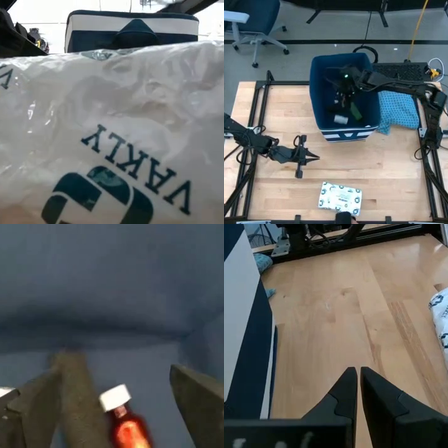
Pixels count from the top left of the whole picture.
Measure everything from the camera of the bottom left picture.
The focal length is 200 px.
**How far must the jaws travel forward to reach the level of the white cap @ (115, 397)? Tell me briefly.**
The approach-axis offset between the TCP and the white cap @ (115, 397) is 9.9 cm.

